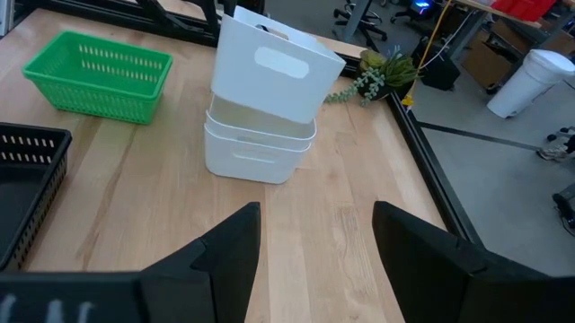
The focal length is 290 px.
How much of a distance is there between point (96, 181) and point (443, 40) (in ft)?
11.005

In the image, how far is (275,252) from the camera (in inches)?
13.78

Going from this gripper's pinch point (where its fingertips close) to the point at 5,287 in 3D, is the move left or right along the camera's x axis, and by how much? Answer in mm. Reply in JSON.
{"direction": "left", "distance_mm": 45}

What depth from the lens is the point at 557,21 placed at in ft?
7.787

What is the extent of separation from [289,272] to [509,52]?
3.433 metres

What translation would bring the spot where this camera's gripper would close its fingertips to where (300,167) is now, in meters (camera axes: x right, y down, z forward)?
(0.008, -0.012, 0.341)

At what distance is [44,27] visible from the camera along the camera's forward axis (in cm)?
49.0

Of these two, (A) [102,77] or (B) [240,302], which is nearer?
(B) [240,302]

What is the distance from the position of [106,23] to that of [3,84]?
8.80 inches

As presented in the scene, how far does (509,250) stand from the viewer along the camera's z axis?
1.551m

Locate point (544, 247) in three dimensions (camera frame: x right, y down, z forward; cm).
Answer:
(147.0, 48.4, 165.1)

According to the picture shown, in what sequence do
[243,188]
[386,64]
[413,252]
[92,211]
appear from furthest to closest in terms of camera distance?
[386,64]
[243,188]
[92,211]
[413,252]

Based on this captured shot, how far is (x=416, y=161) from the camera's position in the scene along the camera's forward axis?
543mm

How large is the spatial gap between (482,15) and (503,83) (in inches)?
28.20

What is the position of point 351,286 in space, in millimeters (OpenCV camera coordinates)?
(76, 149, 349)

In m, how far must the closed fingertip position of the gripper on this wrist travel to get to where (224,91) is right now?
0.226

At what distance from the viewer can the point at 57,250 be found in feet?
0.931

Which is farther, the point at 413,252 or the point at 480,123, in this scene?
the point at 480,123

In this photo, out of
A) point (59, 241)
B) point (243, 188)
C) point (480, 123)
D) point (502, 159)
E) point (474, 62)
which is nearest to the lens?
point (59, 241)

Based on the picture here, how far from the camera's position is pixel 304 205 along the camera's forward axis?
1.336ft

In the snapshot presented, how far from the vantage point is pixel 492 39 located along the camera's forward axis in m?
2.923

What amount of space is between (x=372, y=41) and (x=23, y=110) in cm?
304.1

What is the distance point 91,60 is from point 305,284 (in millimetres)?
446

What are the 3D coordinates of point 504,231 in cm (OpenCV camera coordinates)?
(123.1, 39.0, 164.2)

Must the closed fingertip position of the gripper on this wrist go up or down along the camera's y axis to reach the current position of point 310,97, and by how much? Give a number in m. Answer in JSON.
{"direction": "up", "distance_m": 0.088}

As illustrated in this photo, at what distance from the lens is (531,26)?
2.303 meters

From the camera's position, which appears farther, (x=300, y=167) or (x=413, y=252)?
(x=300, y=167)
